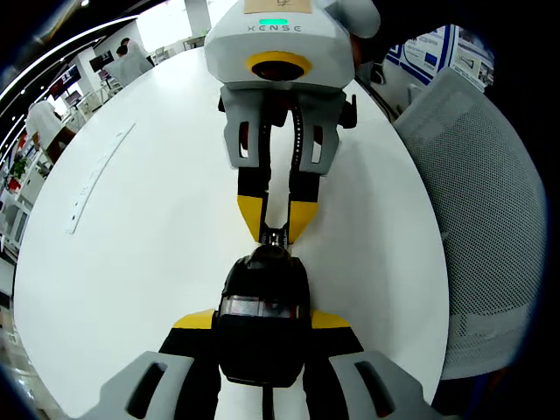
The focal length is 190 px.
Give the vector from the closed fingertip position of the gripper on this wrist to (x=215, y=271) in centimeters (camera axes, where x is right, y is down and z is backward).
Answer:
(-5.4, -1.3, -4.6)

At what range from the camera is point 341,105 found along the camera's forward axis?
0.101 meters

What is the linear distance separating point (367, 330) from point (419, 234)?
0.420 ft

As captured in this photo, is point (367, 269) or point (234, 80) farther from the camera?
point (367, 269)

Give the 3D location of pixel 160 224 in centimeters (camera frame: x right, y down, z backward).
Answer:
(-12.6, 0.3, -18.7)

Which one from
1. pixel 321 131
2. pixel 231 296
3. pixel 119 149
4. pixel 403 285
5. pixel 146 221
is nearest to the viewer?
pixel 231 296

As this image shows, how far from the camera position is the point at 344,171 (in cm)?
21.1

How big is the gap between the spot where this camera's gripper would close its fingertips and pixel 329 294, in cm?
5.8

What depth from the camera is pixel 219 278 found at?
0.520 ft

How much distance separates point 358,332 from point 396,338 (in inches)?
1.82

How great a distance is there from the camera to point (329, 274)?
0.157 meters

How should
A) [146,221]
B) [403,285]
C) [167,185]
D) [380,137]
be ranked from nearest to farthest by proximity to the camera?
[403,285]
[146,221]
[167,185]
[380,137]

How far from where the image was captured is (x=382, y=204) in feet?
0.617

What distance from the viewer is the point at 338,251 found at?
0.166 meters

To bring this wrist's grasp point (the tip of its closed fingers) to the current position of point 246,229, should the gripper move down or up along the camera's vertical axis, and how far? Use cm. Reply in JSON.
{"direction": "up", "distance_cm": 5.1}

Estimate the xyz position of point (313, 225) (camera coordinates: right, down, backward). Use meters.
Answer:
(0.042, 0.003, -0.180)

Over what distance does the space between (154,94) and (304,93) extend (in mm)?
616

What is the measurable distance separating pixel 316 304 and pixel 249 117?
15.9 cm

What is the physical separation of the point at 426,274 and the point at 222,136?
0.325 m

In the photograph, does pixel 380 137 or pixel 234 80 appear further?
pixel 380 137

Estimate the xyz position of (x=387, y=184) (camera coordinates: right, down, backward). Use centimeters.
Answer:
(15.0, -4.8, -20.2)

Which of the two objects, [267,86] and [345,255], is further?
[345,255]

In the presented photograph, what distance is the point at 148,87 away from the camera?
0.493 meters

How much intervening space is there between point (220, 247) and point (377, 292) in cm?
15.6

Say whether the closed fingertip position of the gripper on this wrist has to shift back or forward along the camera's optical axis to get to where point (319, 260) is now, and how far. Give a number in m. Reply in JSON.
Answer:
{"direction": "forward", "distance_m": 0.048}

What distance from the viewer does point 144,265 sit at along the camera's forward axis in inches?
6.48

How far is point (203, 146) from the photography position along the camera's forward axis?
24.3 centimetres
